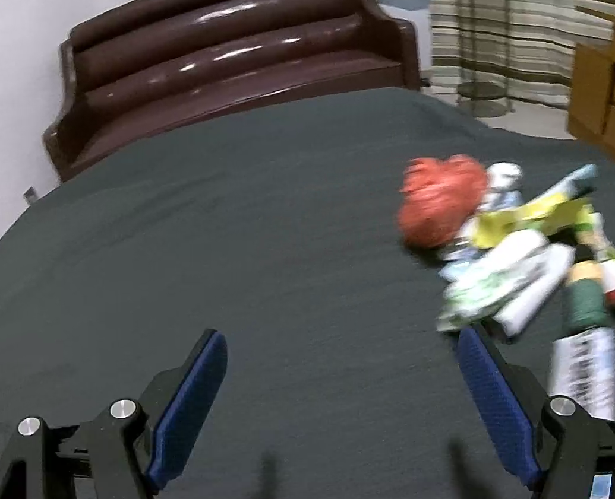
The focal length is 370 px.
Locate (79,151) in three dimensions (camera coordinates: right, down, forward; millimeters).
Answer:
(-1162, -480, 1536)

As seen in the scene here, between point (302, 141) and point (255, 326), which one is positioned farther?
point (302, 141)

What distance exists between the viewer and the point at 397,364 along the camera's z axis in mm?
174

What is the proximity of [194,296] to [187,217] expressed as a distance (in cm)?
10.5

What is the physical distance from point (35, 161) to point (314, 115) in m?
2.031

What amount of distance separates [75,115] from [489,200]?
1.999 meters

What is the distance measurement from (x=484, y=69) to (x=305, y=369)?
2107 millimetres

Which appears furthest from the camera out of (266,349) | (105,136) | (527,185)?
(105,136)

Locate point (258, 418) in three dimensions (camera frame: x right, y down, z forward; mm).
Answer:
(-25, 83, 165)

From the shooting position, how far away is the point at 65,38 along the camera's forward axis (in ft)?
5.401

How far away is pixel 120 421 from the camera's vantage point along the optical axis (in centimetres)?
6.7

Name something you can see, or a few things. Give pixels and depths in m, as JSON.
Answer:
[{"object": "red bag", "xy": [438, 203], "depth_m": 0.212}]

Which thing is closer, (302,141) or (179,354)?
(179,354)

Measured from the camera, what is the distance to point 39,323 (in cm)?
24.8

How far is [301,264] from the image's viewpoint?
24.5 cm

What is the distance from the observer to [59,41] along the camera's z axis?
1659mm

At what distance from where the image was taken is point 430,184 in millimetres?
222

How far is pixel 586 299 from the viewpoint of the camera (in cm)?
14.9
